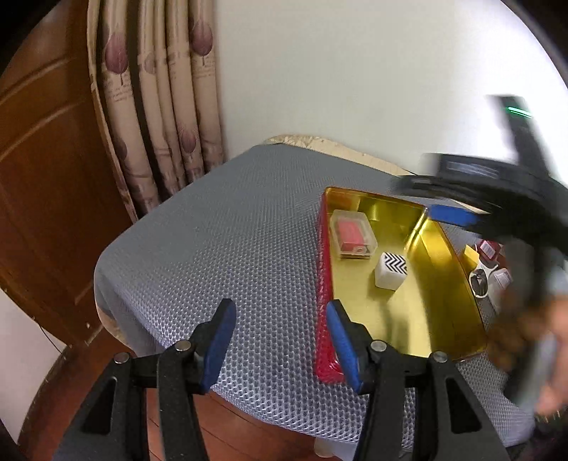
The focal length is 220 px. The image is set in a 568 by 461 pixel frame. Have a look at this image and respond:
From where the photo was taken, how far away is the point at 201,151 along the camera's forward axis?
2.297 ft

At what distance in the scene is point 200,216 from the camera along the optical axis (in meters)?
0.317

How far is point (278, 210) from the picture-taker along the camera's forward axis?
331 mm

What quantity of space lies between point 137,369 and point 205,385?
0.029 meters

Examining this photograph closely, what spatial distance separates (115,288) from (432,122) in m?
0.713

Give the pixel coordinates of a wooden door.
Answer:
(46, 177)

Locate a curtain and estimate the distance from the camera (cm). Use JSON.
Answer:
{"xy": [160, 117], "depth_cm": 49.2}

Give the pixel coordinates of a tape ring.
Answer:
(479,280)

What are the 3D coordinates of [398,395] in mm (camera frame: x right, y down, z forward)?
(36, 46, 46)

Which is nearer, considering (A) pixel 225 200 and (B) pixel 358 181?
(A) pixel 225 200

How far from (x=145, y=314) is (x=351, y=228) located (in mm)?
269

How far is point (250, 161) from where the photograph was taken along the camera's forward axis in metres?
0.460

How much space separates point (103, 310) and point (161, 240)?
23.5 centimetres

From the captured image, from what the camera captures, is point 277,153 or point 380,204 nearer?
point 380,204

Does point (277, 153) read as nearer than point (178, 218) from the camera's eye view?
No

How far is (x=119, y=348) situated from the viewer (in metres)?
0.601

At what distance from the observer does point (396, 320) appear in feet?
0.674

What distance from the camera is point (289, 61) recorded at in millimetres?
453

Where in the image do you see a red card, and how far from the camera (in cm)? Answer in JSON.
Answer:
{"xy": [352, 234], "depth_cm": 26.0}

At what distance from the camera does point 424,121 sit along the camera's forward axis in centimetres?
39.3

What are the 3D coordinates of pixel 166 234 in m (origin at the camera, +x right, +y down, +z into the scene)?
(-0.163, -0.011, 0.286)
